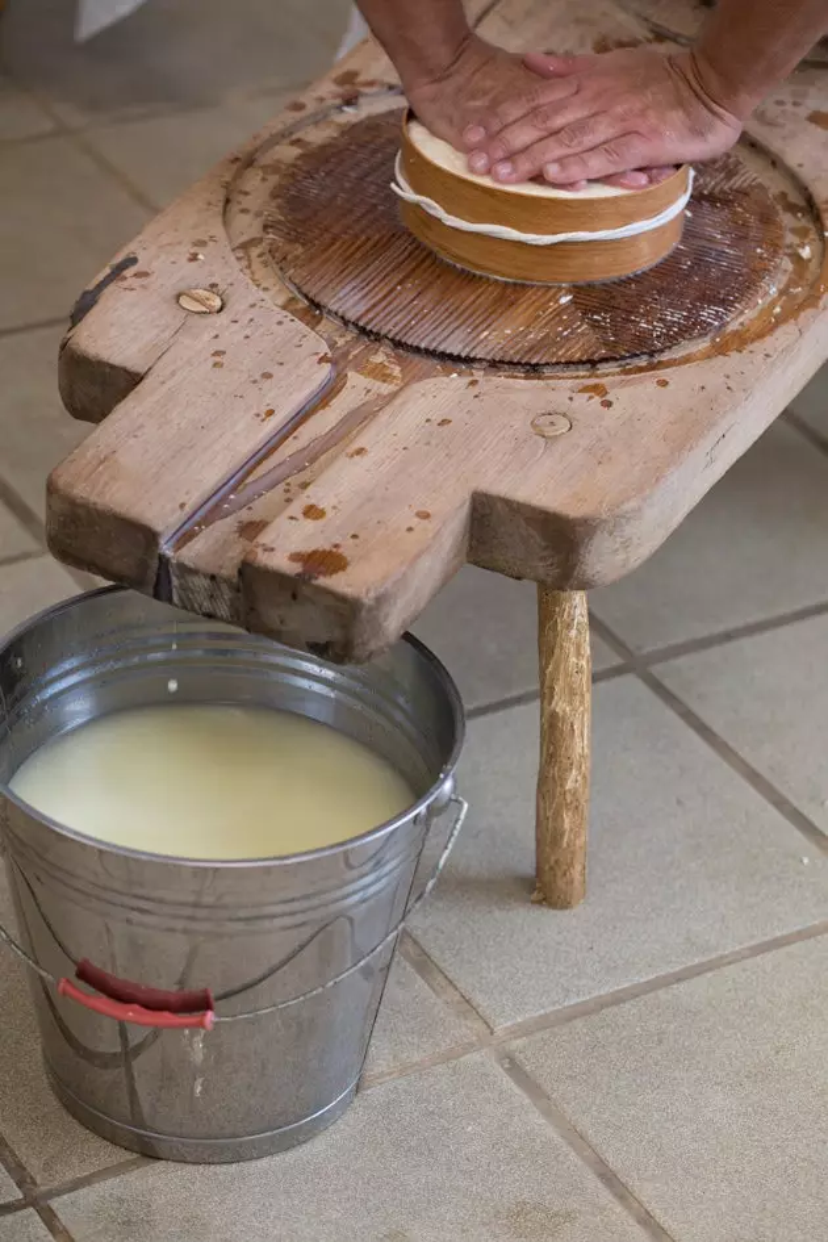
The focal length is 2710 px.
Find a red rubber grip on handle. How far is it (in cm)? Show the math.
Location: (136, 1011)
Endpoints: (58, 994), (212, 1028)
Size in the image = √((212 - 58)² + (1028 - 994)²) = 158 px
True size ≈ 8.9 cm
Distance = focal length × true size / size in the image = 2710 × 8.9 / 158 = 152.7 cm
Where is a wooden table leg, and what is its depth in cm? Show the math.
Location: (564, 747)
Endpoints: (561, 907), (564, 592)
Size in the image = √((564 - 561)² + (907 - 592)²) = 315 px
True size ≈ 20.7 cm
Distance = focal length × true size / size in the image = 2710 × 20.7 / 315 = 178.1 cm
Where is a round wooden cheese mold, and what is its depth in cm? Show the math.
Location: (531, 218)
Endpoints: (402, 197), (676, 245)
Size in the image = √((676 - 402)² + (245 - 197)²) = 278 px
True size ≈ 17.4 cm
Distance = focal length × true size / size in the image = 2710 × 17.4 / 278 = 169.6 cm
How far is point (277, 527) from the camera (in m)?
1.513
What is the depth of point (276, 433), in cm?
158.4
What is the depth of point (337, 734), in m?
1.692
